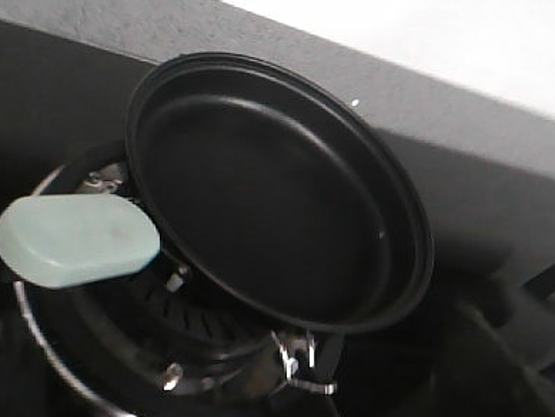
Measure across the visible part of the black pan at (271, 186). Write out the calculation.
Real span ≈ 16.5 cm
Edges: (134, 94), (422, 293)
Apparent span = √((422 - 134)² + (293 - 94)²) = 350 px
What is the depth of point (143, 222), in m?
0.26
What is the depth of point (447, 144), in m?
0.62
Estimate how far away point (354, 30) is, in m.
0.62
